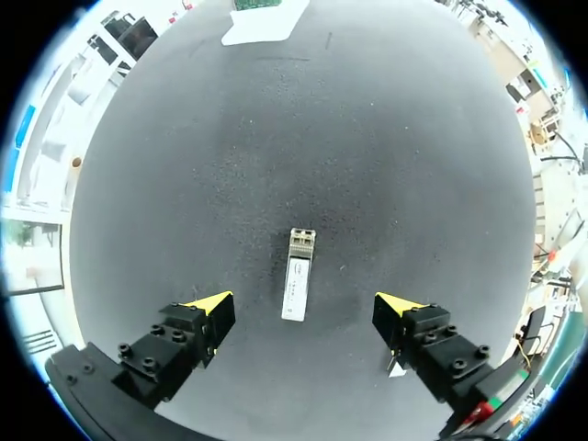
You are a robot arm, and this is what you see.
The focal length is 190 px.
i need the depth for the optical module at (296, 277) About 10.8 centimetres from the camera.
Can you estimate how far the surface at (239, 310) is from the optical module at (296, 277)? roughly 4.6 centimetres
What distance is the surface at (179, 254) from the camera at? Roughly 11.7 centimetres from the viewpoint.
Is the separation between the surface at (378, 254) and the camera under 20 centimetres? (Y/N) Y
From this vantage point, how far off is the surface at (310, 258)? Its depth is about 10.9 centimetres.
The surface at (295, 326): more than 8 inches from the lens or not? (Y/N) N
